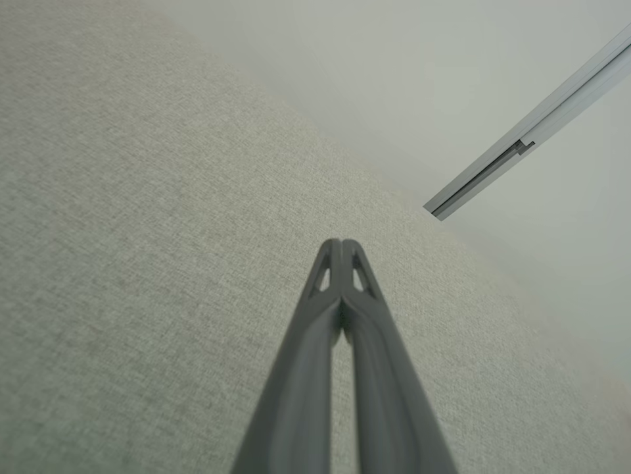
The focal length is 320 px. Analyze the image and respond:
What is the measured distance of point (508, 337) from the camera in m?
0.32

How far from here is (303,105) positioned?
681mm

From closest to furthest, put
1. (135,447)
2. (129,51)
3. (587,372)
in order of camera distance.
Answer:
(135,447), (129,51), (587,372)

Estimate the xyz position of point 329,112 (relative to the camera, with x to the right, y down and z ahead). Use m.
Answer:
(0.031, -0.265, 0.677)

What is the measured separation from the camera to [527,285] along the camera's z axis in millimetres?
794

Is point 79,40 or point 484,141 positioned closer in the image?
point 79,40

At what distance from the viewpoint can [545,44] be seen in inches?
19.77

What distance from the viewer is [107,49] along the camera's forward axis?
0.855ft

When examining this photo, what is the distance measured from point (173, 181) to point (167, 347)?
0.10 m

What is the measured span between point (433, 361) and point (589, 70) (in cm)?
62.5

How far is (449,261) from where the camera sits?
35.8 cm

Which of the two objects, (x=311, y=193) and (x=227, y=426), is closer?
(x=227, y=426)

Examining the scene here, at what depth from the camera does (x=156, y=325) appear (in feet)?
0.51

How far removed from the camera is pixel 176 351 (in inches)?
6.03

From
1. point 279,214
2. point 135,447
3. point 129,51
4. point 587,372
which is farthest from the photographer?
point 587,372

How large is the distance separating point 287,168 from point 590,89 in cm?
61.7

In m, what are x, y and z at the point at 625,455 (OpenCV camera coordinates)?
(0.346, 0.248, 0.314)

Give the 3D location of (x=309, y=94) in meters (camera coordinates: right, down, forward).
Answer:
(-0.010, -0.298, 0.667)

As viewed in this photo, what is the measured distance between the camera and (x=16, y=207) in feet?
0.50

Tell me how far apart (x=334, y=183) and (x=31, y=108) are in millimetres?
222

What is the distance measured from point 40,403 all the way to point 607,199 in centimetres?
89.0

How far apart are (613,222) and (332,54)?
2.342 feet

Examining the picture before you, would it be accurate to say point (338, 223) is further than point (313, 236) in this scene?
Yes
